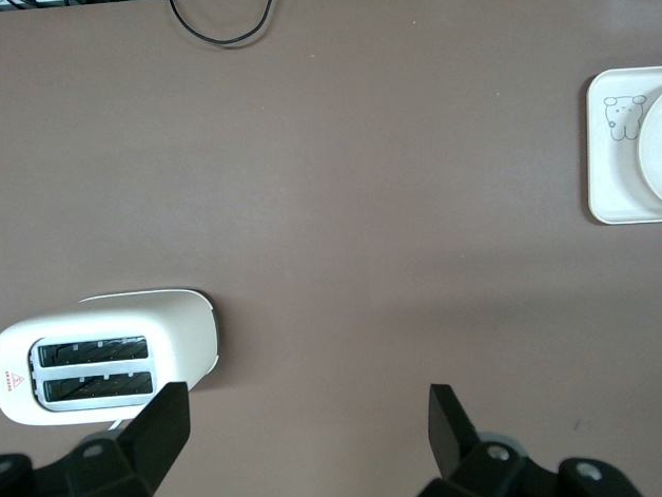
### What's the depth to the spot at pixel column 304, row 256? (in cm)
Approximately 61.5 cm

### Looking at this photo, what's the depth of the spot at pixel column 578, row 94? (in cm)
Approximately 59.2 cm

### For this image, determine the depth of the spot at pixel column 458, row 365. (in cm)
Approximately 61.6 cm

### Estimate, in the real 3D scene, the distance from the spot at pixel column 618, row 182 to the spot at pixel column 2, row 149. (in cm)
Approximately 92.1 cm

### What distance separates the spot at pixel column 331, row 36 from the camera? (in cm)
Approximately 59.8 cm

